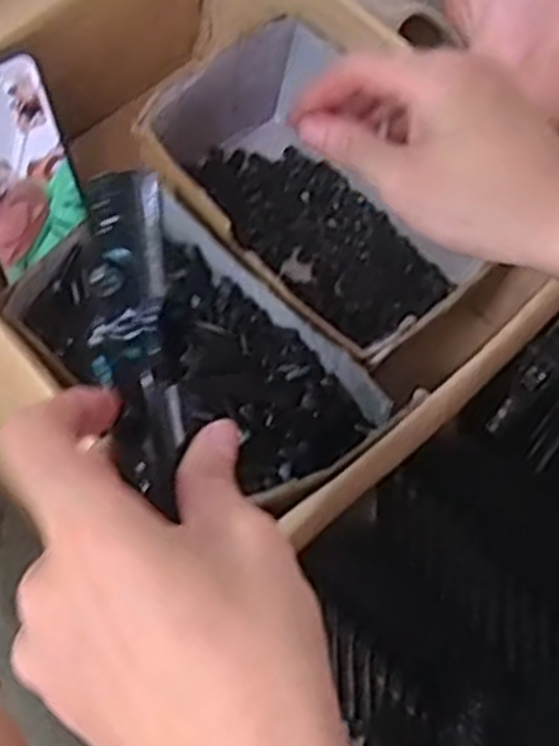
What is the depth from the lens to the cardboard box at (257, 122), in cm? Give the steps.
Opposite edges: (206, 59), (413, 331)
Real size parallel to the image plane: about 22.0 cm
Size in the image = sqrt((413 - 206)^2 + (331 - 59)^2) = 342 px
Focal length: about 890 px
Depth = focal length * real size / size in the image = 890 * 22.0 / 342 = 57.3 cm
